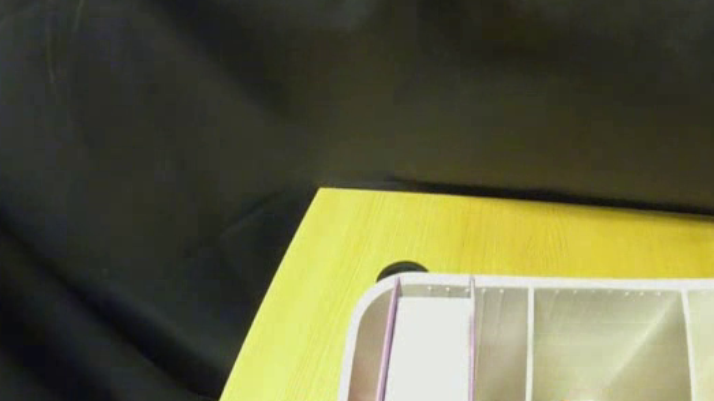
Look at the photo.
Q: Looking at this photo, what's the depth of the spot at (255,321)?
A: Its depth is about 15.7 inches.
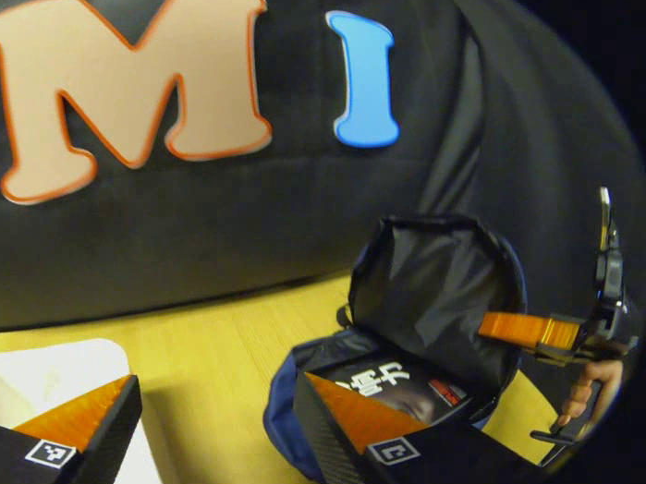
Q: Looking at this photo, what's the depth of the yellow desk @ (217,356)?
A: Its depth is about 16.4 inches.
